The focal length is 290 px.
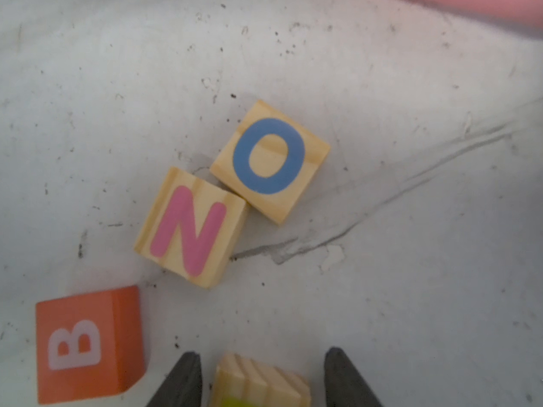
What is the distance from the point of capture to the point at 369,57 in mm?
115

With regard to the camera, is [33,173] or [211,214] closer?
[211,214]

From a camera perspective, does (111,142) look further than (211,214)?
Yes

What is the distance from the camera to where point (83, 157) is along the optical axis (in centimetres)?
11.6

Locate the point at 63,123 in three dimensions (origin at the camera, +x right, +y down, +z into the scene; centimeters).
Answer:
(-8.8, -3.2, 11.9)

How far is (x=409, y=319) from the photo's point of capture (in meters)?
0.10

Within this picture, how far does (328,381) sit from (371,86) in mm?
98

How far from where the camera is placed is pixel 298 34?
0.387 ft

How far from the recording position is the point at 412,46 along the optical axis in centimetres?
11.4

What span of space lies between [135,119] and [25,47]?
6.5 centimetres

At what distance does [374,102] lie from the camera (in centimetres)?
11.2

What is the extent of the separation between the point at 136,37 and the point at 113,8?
0.061 feet

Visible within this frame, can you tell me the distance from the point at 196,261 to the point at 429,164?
88mm

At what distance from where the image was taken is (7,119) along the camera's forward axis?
0.12m

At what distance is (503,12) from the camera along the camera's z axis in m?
0.10

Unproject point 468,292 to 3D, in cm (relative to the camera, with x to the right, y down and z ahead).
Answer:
(6.6, 2.8, 10.0)

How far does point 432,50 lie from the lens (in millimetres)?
114

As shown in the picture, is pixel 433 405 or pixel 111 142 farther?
pixel 111 142

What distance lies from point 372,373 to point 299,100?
9.4 centimetres

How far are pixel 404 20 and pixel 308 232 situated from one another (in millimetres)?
87

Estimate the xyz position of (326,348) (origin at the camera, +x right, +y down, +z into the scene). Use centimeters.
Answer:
(1.8, 4.6, 10.0)
